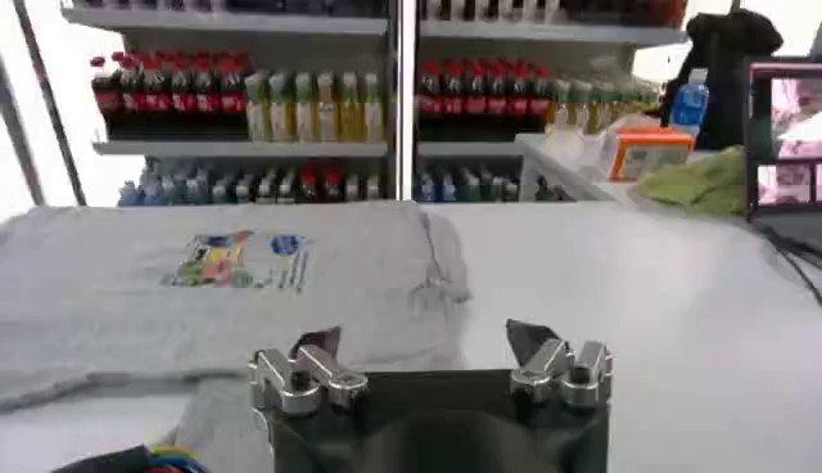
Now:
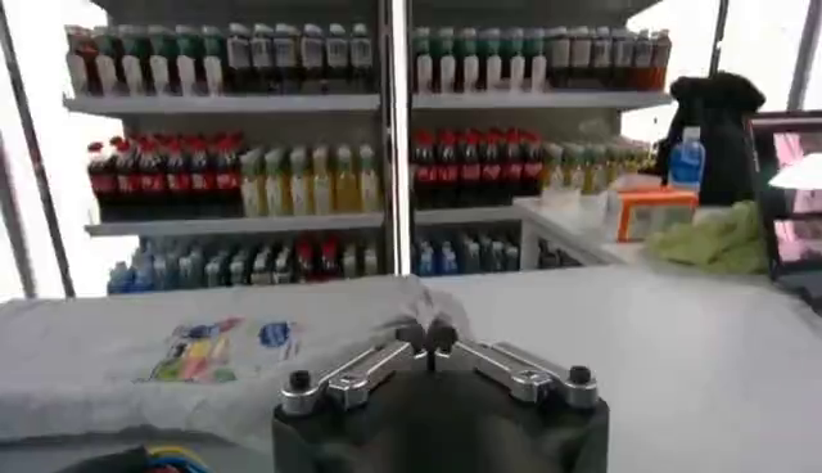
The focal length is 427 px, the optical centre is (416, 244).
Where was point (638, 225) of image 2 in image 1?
[634, 165]
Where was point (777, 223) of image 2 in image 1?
[761, 167]
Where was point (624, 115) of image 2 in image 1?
[638, 52]
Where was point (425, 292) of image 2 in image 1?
[424, 216]
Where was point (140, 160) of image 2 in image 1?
[144, 77]
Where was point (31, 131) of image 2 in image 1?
[33, 41]
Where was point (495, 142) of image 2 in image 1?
[502, 75]
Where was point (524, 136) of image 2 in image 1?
[533, 71]
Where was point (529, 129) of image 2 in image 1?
[538, 63]
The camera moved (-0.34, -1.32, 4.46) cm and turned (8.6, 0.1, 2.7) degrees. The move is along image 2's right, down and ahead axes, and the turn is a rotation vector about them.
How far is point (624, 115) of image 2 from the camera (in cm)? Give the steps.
Match in image 1: (638, 52)
Lens distortion: small
With the camera's turn undone = (638, 52) rotated by (-8.6, -0.1, -2.7) degrees = (618, 115)
Parallax in x = 618 - 624 = -6 px, too small to triangulate
Depth by eye: about 172.9 cm
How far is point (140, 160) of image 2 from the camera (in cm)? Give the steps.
Match in image 1: (144, 77)
Lens distortion: small
With the camera's turn undone = (144, 77) rotated by (-8.6, -0.1, -2.7) degrees = (149, 159)
Parallax in x = 149 - 140 = 9 px, too small to triangulate
Depth by eye: about 125.0 cm
